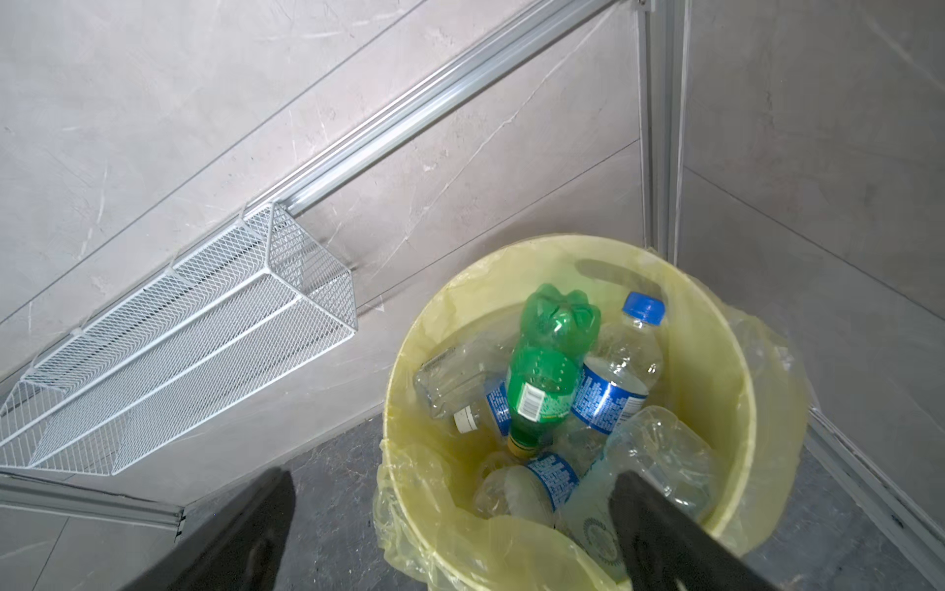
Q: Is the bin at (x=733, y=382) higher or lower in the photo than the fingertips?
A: Higher
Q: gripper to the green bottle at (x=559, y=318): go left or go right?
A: Right
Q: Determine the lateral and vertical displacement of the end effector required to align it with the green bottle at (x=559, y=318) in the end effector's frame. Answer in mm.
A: 94 millimetres right, 55 millimetres down
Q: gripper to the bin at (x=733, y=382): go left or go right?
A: Right
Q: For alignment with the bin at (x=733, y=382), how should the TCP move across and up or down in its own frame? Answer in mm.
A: 169 millimetres right, 43 millimetres down
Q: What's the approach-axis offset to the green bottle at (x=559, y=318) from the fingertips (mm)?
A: Approximately 180 millimetres
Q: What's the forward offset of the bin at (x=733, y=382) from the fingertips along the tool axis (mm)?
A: Approximately 90 millimetres
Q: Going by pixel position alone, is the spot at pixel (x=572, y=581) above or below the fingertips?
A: Below
